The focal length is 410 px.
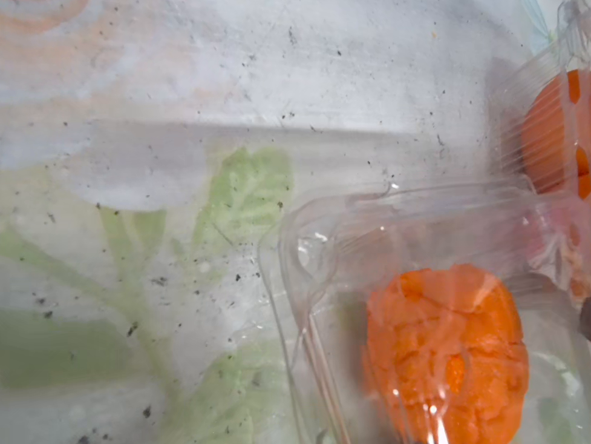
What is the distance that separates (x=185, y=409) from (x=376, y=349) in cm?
6.6

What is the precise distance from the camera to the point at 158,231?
0.422ft

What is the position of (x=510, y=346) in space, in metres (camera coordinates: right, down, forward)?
(0.079, 0.043, 0.141)

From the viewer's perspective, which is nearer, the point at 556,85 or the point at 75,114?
the point at 75,114

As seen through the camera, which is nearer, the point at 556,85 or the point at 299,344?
the point at 299,344

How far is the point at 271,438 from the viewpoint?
0.130 m

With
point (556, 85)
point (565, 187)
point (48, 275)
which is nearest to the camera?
point (48, 275)

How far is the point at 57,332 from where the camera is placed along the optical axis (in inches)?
4.28

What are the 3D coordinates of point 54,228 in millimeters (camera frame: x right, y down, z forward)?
(-64, 2, 115)

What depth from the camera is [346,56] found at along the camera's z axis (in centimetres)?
19.3

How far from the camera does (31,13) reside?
0.126m

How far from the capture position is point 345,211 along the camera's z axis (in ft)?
0.557

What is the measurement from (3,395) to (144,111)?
0.083 meters

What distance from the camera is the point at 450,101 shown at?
232 mm

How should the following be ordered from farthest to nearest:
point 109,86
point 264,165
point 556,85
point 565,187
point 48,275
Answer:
point 556,85
point 565,187
point 264,165
point 109,86
point 48,275

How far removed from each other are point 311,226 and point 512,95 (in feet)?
0.672

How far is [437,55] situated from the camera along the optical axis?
0.236 meters

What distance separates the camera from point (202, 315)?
5.06 inches

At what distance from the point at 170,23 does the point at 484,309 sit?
146 millimetres

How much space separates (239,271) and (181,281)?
0.77 inches

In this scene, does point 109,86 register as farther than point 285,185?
No

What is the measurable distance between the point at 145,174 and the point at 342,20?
0.398 ft

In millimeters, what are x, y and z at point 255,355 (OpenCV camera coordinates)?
(-13, 42, 134)
